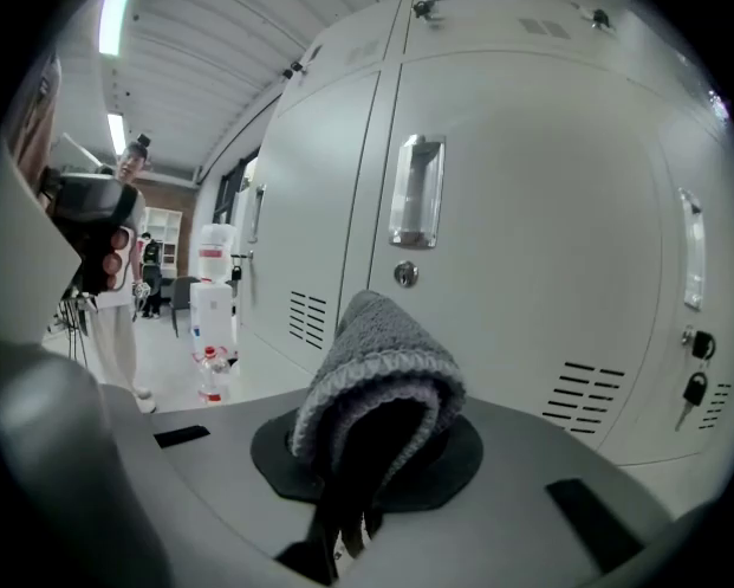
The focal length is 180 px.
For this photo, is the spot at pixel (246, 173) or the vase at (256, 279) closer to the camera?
Not found
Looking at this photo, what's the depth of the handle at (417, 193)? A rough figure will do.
14 cm
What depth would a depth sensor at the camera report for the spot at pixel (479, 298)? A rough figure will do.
12 cm
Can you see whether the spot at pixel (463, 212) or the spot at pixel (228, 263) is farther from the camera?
The spot at pixel (228, 263)
